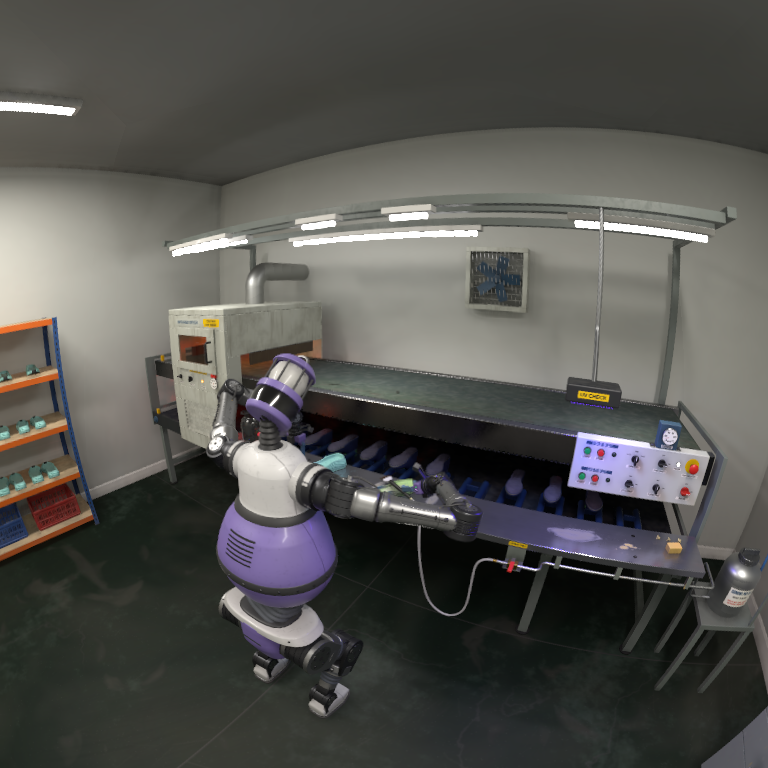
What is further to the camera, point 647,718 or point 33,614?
point 33,614

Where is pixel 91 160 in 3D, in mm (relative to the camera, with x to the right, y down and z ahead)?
(-2238, -1710, 1959)

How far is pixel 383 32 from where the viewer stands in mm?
1113

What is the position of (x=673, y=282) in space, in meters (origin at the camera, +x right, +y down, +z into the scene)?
(1.589, -0.557, 1.627)

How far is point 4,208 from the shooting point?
1.57 metres

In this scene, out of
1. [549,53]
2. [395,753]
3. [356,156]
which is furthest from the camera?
[356,156]

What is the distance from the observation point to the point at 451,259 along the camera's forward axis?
245.3 centimetres

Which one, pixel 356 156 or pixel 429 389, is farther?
pixel 356 156

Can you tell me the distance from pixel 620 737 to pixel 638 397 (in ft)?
6.27

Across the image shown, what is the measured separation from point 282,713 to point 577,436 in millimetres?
1697

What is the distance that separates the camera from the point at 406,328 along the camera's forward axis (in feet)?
8.95

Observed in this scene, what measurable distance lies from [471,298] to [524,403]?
2.766 feet

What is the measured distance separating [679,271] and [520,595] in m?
2.05

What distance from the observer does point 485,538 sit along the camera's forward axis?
132.1cm

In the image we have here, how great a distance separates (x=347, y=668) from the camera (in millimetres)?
1217

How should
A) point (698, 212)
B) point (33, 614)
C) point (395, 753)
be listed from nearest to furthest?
point (698, 212), point (395, 753), point (33, 614)

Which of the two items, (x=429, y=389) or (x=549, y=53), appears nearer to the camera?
(x=549, y=53)

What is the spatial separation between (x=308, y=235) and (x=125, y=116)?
1.45 meters

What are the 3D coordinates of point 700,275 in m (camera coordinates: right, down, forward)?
(1.900, -0.651, 1.676)

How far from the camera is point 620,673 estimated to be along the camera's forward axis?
4.044 ft

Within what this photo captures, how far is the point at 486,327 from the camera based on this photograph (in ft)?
8.01

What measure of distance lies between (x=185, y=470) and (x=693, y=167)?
15.539ft

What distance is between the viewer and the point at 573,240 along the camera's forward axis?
6.686ft
